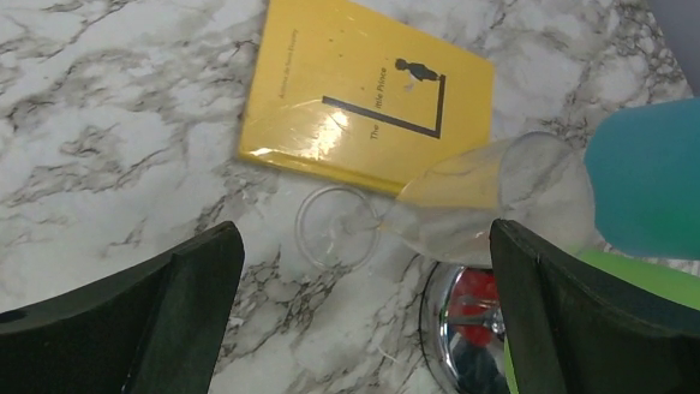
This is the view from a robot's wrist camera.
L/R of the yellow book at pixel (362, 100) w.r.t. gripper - left
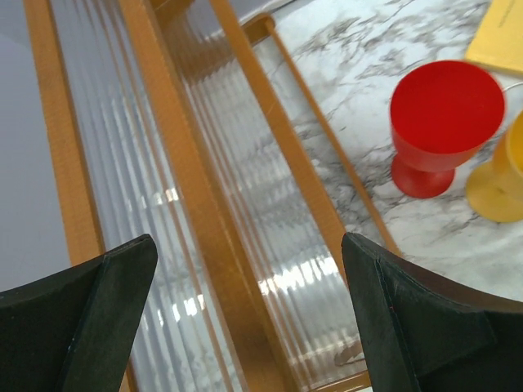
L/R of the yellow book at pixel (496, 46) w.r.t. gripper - right
